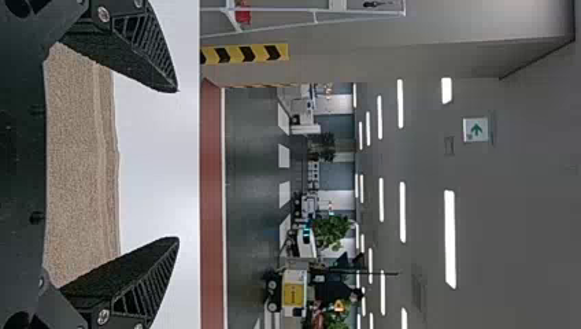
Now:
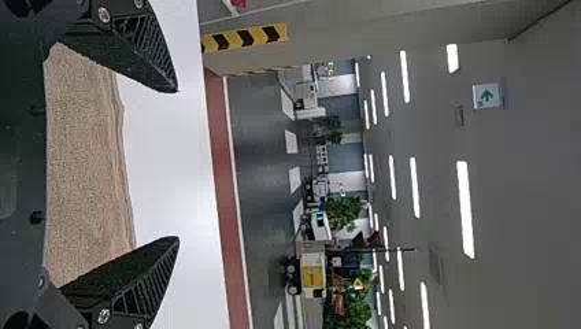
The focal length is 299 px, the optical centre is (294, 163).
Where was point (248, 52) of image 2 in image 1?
[248, 67]
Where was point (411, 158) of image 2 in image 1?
[401, 182]
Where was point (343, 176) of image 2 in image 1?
[332, 194]
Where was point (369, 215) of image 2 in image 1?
[355, 236]
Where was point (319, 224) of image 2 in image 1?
[305, 240]
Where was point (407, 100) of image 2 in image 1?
[401, 126]
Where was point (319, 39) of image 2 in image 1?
[319, 61]
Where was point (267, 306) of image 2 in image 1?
[245, 321]
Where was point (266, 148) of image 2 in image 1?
[258, 161]
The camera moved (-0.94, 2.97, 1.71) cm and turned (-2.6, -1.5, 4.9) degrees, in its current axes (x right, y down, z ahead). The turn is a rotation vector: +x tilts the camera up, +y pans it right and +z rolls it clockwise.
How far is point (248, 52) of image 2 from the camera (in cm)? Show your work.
Same point in image 1: (248, 67)
Lens distortion: small
With the camera's turn undone = (248, 67) rotated by (2.6, 1.5, -4.9) degrees = (247, 56)
Shift in y = 56 - 52 = 4 px, too small to triangulate
Estimated depth ≈ 239.3 cm
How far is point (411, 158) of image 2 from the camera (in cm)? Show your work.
Same point in image 1: (401, 182)
Lens distortion: small
With the camera's turn undone = (401, 182) rotated by (2.6, 1.5, -4.9) degrees = (410, 159)
Shift in x = 410 - 411 = -1 px, too small to triangulate
Estimated depth ≈ 640.6 cm
